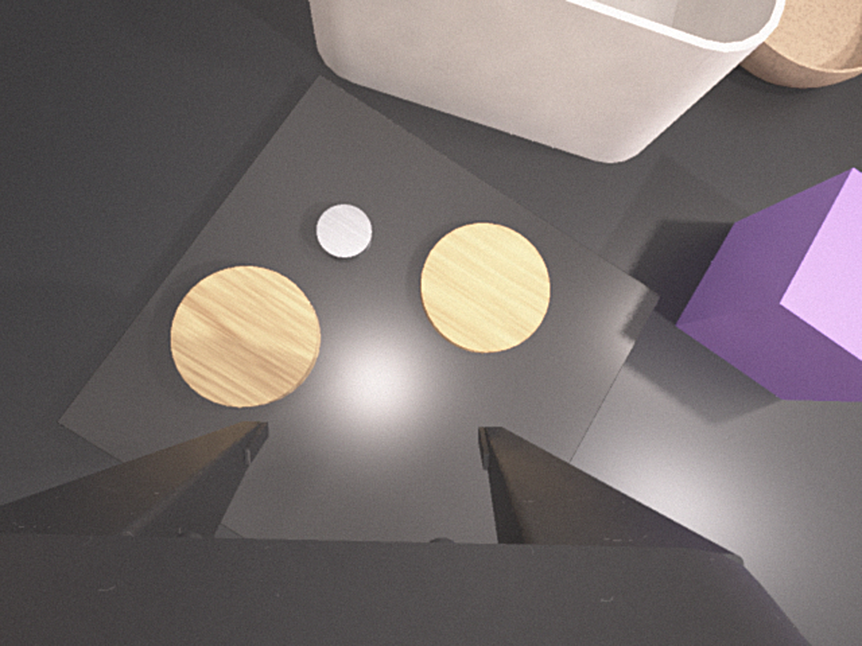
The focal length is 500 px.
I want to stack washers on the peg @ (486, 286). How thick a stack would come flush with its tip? About 0.3 inches
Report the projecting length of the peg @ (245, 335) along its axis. About 0.5 inches
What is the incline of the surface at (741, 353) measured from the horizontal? About 90 degrees
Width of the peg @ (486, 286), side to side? About 2.0 inches
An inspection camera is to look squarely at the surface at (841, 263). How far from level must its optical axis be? About 90 degrees
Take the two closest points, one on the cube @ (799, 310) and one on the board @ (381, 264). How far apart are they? About 0.6 inches
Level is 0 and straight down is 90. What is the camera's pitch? About 80 degrees
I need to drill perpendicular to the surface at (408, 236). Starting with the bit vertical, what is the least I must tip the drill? About 0 degrees
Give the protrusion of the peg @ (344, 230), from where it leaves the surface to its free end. About 0.3 inches
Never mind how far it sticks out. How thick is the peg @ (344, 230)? About 0.8 inches
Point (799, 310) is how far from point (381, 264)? About 5.6 inches
